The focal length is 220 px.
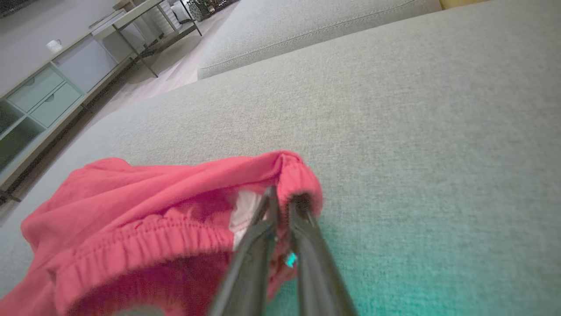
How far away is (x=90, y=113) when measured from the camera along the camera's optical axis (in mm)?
2006

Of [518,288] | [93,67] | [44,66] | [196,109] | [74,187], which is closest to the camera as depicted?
[518,288]

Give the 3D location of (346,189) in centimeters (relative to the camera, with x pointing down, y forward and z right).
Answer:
(0.8, 12.9, 4.0)

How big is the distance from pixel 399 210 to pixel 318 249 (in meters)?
0.068

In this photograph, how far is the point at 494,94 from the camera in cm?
13.0

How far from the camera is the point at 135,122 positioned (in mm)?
343

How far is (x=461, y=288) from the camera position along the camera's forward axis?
0.286 ft

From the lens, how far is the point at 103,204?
0.141 meters

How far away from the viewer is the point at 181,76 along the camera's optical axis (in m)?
1.634

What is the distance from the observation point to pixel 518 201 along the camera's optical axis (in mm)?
95

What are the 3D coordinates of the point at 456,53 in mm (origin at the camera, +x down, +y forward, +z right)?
(-98, 166, 141)

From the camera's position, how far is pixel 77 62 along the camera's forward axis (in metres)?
1.792

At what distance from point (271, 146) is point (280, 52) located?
0.360 m

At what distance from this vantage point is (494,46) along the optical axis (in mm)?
156

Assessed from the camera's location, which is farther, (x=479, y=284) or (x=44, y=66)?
(x=44, y=66)

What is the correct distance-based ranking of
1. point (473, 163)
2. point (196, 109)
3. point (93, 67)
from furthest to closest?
point (93, 67)
point (196, 109)
point (473, 163)

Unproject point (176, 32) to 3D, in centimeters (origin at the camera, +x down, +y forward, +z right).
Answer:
(-185.9, 273.8, -135.1)

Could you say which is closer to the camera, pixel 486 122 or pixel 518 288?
pixel 518 288

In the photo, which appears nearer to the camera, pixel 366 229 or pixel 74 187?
pixel 366 229

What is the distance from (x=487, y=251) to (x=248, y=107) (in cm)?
21.1

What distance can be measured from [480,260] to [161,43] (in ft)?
10.533

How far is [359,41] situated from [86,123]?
2.436 meters

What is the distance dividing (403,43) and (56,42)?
274.1cm
